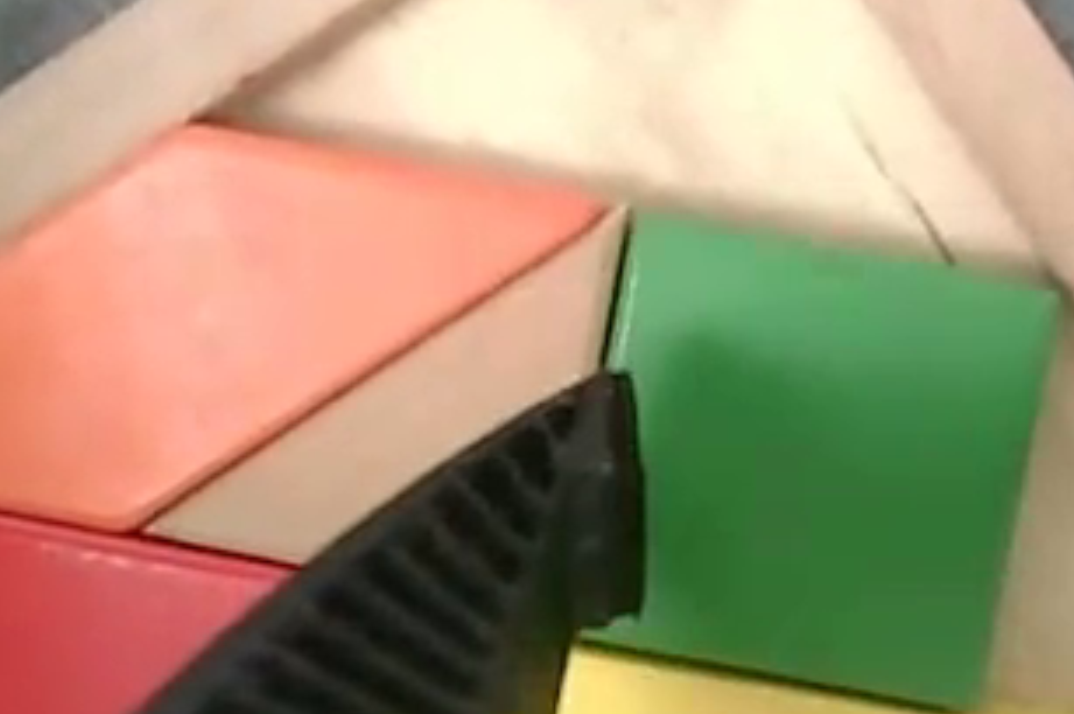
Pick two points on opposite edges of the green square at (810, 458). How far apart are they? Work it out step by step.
True span ≈ 4.1 cm
Edges: (770, 676), (849, 246)
Span in the image = √((849 − 770)² + (676 − 246)²) = 437 px
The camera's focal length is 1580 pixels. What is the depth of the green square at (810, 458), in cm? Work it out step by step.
Depth = focal length × true span ÷ span in the image = 1580 × 4.1 ÷ 437 = 14.8 cm
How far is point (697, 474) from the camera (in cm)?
14.6
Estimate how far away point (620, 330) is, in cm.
14.7
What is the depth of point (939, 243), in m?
0.154
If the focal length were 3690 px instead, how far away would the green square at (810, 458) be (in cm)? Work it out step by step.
Depth = focal length × true span ÷ span in the image = 3690 × 4.1 ÷ 437 = 34.6 cm
